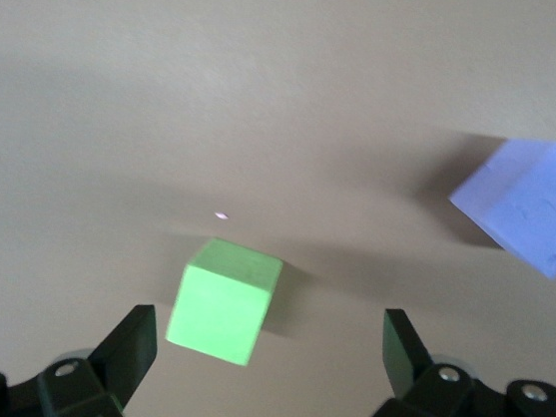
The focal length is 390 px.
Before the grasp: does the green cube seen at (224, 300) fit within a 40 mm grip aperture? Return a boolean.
False
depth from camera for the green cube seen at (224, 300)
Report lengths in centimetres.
25.5 cm
